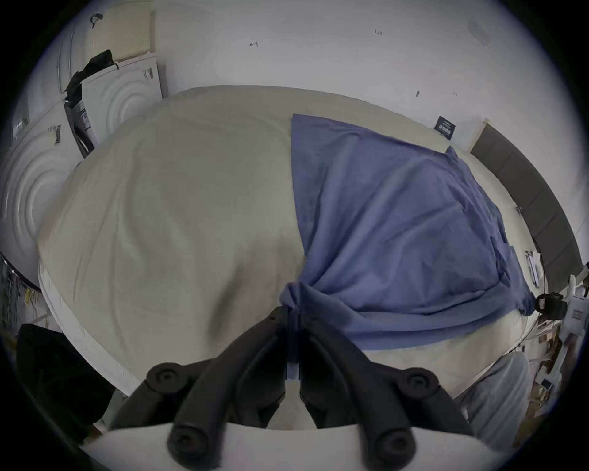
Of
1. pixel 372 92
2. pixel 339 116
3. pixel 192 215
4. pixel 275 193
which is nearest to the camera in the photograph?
pixel 192 215

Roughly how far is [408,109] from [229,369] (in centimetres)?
128.4

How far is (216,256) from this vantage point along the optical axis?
0.15m

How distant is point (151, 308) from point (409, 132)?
79.7 centimetres

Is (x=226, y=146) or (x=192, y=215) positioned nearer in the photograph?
(x=192, y=215)

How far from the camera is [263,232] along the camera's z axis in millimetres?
172

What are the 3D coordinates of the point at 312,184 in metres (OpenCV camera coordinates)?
(0.023, -0.068, 0.220)

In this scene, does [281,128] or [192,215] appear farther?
[281,128]

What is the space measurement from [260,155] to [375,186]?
0.18 metres

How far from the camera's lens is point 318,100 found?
51.3cm

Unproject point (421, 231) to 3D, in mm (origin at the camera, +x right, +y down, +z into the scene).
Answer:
(173, -6, 197)

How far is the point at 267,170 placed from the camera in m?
0.22

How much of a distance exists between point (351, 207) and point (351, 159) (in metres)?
0.11

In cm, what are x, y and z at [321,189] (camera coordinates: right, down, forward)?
(3.5, -6.0, 21.6)

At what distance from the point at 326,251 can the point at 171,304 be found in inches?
6.24

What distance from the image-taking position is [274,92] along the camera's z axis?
21.69 inches

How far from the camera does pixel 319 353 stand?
2.61 inches

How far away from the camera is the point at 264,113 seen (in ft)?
1.16

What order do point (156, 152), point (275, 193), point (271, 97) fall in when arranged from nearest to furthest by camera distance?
point (275, 193) → point (156, 152) → point (271, 97)

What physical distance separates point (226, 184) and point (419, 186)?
0.31 meters

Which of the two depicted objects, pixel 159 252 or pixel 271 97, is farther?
pixel 271 97

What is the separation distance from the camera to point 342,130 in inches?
12.08

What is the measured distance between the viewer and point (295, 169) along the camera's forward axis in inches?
9.05
